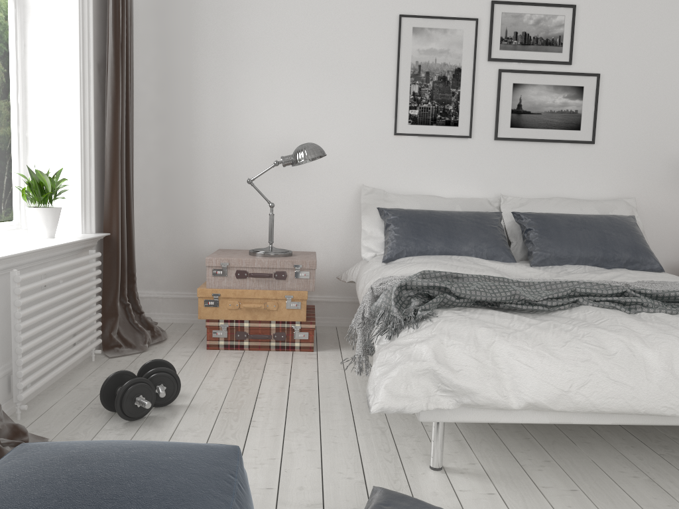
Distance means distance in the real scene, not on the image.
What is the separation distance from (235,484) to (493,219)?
286 centimetres

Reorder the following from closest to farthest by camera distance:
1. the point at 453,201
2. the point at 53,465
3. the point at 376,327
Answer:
the point at 53,465
the point at 376,327
the point at 453,201

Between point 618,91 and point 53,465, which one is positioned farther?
point 618,91

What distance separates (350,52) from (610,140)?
1947mm

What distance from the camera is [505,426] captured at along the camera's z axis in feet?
8.14

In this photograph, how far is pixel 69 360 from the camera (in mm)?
2809

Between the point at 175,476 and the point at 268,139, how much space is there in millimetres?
3178

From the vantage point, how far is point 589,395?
1883 mm

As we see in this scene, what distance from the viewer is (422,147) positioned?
13.5 ft

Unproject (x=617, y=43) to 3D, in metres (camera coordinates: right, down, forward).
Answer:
(1.95, -1.48, 4.11)

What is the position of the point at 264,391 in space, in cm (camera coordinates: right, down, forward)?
(-36, 65, 281)

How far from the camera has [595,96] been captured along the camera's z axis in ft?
13.6

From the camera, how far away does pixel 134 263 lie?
3.63 meters

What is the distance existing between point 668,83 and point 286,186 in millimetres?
2798

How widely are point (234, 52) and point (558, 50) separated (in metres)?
2.24

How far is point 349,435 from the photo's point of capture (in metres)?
2.33

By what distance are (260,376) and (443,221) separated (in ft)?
4.83

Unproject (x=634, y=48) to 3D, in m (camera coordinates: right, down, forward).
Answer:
(2.07, -1.45, 4.12)

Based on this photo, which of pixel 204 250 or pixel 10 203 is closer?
pixel 10 203

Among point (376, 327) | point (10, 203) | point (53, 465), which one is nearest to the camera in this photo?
point (53, 465)

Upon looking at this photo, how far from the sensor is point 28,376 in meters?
2.59

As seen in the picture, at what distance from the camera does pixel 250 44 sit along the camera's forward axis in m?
3.99
